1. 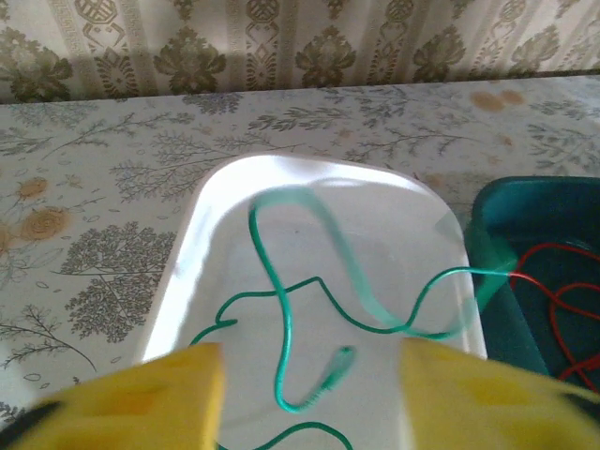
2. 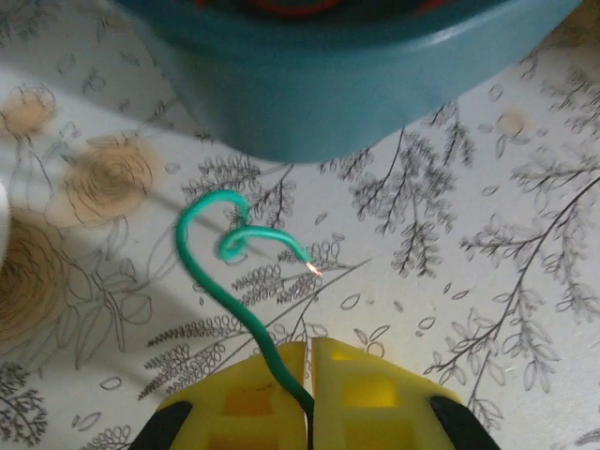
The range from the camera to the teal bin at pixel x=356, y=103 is 8 centimetres.
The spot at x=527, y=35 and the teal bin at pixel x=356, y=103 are 5 centimetres apart.
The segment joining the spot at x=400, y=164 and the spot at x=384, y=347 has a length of 6 centimetres.
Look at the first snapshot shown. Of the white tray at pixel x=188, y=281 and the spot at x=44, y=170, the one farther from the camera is the spot at x=44, y=170.
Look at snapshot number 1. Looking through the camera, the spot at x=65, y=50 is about 32 centimetres away.
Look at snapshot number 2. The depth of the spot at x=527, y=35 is 9 centimetres.
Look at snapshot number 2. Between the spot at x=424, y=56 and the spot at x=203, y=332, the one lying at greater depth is the spot at x=203, y=332.
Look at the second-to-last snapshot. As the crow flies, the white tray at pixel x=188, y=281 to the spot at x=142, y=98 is 24 centimetres.
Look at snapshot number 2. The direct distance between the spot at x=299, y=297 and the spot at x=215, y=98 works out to 6 centimetres.
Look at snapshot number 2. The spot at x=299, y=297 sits 11 centimetres from the camera.
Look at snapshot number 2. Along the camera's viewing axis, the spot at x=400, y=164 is 12 centimetres out.
